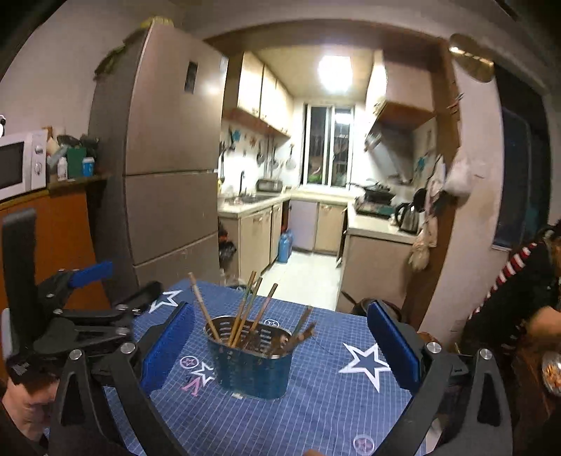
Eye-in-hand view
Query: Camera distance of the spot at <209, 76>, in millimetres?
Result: I'd estimate 817 mm.
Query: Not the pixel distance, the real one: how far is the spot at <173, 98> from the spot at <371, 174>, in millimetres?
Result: 2814 mm
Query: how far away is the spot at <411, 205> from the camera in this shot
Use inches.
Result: The depth is 51.5 in.
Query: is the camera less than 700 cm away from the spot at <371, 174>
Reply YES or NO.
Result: YES.
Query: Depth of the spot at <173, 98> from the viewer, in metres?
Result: Around 0.681 m.
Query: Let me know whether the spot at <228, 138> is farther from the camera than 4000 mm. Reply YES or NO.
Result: NO.
